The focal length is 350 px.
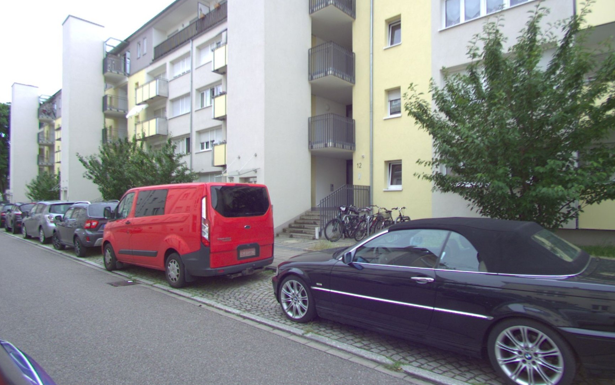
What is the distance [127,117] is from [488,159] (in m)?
31.5

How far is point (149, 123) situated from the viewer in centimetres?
2666

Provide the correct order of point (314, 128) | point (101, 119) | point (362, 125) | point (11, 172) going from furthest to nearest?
point (11, 172) → point (101, 119) → point (314, 128) → point (362, 125)

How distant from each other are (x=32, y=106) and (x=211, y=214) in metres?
54.5

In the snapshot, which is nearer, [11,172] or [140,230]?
[140,230]

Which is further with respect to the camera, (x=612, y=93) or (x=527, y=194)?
(x=527, y=194)

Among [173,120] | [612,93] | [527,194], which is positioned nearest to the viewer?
[612,93]

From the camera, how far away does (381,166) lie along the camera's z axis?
1410 cm

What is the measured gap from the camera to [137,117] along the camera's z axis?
30018 millimetres

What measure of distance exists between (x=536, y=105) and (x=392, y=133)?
7.23m

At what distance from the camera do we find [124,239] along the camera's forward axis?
780cm

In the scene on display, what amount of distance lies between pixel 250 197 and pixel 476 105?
528 cm

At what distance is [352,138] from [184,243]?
10.0m

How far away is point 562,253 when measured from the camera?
299 centimetres

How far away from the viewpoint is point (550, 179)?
694 cm

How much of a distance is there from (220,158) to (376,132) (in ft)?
32.2

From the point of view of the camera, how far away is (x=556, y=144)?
332 inches

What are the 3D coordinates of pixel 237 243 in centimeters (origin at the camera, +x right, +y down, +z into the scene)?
(-127, 91, 647)

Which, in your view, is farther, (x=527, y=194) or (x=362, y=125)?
(x=362, y=125)

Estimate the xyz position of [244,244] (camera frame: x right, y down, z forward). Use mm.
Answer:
(-1166, 937, 6601)

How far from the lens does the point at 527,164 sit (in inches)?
293

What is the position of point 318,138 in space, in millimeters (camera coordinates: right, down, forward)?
(537, -2482, 16618)

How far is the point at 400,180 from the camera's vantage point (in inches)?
655
